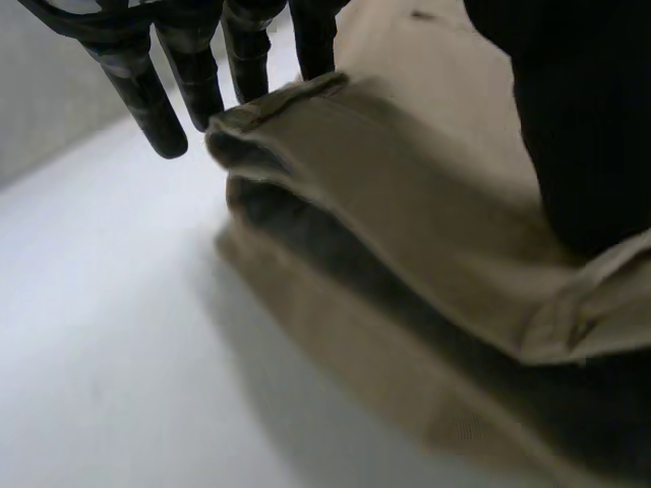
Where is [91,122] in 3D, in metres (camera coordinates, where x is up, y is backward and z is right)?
(0.178, -0.564, -0.335)

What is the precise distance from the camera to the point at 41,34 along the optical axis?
502 millimetres

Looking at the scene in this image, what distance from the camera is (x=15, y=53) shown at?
0.49m

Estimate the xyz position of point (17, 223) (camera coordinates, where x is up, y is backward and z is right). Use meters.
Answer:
(0.024, -0.389, -0.304)

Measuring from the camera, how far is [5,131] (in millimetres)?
516

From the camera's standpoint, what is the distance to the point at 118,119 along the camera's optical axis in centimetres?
58.1

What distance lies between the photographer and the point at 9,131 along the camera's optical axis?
51.8cm

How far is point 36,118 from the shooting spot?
52.9 cm

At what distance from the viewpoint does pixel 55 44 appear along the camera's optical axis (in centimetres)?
51.3

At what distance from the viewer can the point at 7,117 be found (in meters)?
0.51

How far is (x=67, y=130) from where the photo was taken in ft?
1.81
